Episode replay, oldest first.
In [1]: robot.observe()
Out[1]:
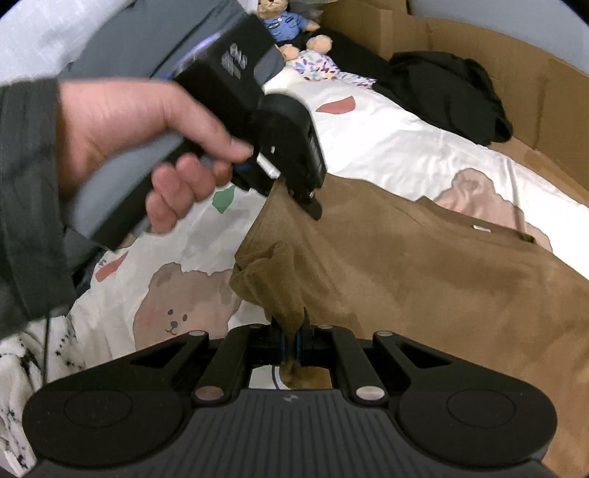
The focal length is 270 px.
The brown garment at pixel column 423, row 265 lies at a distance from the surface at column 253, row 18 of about 32.3 centimeters.
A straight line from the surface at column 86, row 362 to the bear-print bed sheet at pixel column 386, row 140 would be 73.6 centimeters long.
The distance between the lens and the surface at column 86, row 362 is 40.3 centimeters.
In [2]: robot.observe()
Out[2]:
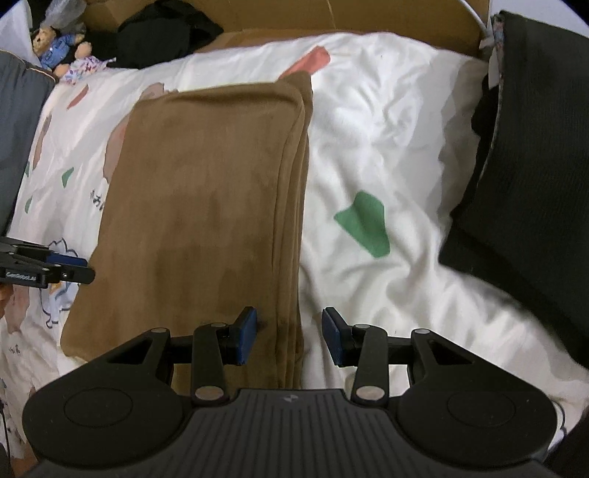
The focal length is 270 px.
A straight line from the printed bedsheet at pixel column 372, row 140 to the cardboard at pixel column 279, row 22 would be 35.4 centimeters long.
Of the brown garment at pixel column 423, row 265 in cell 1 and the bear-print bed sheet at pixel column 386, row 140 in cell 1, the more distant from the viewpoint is the bear-print bed sheet.
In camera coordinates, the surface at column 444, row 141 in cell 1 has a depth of 42.4 centimeters.
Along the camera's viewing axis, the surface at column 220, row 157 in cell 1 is 16.1 centimeters out.
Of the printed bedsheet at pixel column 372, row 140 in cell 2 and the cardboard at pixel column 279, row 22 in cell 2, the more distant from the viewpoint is the cardboard.
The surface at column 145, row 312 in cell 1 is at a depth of 43.4 centimeters.
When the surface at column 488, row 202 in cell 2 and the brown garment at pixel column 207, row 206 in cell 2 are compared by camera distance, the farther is the brown garment at pixel column 207, row 206 in cell 2.
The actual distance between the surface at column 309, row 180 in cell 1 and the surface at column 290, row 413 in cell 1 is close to 18.1 centimeters.
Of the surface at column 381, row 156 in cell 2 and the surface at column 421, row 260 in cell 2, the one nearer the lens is the surface at column 421, row 260 in cell 2.
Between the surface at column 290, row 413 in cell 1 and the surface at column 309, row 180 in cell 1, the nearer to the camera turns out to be the surface at column 290, row 413 in cell 1.
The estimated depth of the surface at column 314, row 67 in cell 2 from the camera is 28.2 centimeters.
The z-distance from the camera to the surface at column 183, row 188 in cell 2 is 22.8 centimeters.
